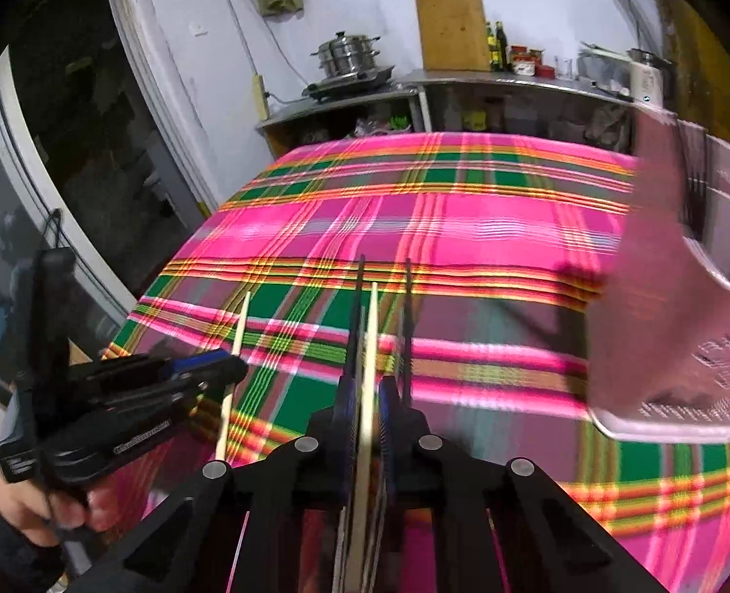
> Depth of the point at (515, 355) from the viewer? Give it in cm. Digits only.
15.5
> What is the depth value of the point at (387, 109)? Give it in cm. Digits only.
103.1
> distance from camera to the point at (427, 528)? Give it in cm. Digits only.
10.6
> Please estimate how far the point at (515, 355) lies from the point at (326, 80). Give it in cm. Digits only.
130.3
